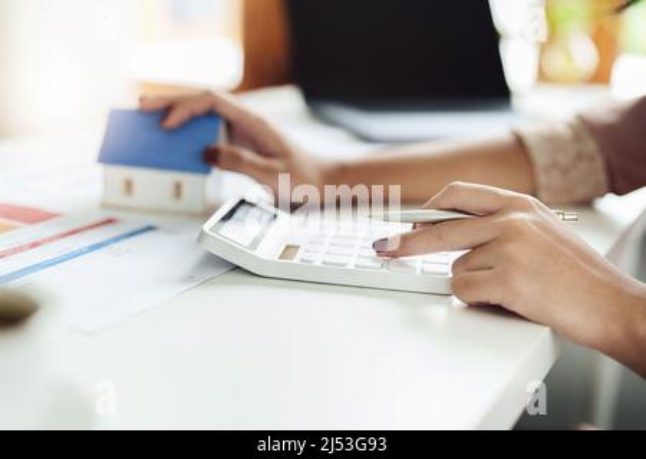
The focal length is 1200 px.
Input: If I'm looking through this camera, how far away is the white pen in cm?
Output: 77.5 centimeters
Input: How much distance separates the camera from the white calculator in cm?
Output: 80.9 centimeters
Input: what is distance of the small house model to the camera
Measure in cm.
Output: 91.5 centimeters
